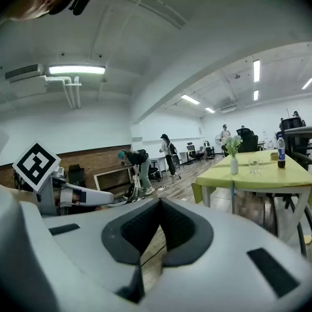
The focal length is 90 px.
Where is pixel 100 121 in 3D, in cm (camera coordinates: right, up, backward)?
(-184.2, 113.0, -271.2)

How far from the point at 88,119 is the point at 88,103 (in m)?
0.545

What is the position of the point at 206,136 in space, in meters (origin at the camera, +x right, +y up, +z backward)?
(3.574, 1.345, -5.866)

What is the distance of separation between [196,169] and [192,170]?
15.2cm

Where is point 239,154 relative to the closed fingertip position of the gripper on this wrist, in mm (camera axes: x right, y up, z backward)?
(1262, 64, -992)

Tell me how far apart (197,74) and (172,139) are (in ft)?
11.335

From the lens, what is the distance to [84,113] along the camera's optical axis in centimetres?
240.1

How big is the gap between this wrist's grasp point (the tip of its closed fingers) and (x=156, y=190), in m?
2.400

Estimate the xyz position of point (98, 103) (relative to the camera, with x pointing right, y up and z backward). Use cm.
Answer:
(-198.9, 178.1, -261.4)

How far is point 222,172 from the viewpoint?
2.126 ft

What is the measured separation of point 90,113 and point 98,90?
2.547ft

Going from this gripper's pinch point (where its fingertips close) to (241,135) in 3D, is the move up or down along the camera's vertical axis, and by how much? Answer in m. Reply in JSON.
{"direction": "up", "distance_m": 0.399}

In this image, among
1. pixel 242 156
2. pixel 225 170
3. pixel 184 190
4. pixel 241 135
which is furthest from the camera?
pixel 184 190

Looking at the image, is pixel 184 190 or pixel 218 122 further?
pixel 218 122

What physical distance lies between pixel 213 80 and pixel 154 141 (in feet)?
11.522

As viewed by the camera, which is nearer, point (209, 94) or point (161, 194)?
point (161, 194)

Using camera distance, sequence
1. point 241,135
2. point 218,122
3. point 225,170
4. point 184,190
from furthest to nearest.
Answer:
point 218,122
point 184,190
point 241,135
point 225,170

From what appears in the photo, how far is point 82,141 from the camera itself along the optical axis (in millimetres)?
2414

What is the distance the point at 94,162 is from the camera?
2.723 meters

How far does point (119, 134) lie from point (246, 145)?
3471 millimetres

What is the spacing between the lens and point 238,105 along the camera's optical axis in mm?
3772

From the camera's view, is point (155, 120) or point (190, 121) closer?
point (155, 120)

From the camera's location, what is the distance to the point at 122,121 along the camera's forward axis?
315.0cm

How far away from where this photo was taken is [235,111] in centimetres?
406.7

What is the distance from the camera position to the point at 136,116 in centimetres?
287.1

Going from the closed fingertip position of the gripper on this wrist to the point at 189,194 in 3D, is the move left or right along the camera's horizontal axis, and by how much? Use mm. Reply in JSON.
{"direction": "right", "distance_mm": 712}

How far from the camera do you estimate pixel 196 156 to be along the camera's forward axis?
502.6cm
